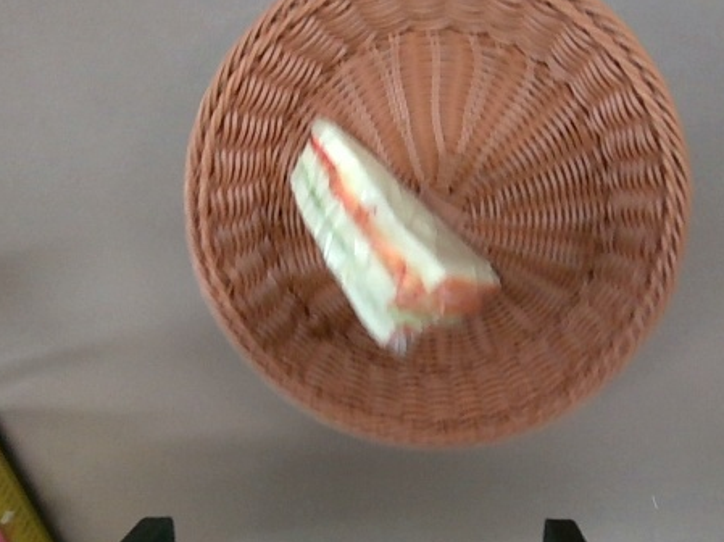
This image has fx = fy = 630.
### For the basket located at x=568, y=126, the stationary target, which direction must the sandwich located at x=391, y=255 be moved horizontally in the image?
Right.

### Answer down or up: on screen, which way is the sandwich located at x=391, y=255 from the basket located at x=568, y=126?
Down.

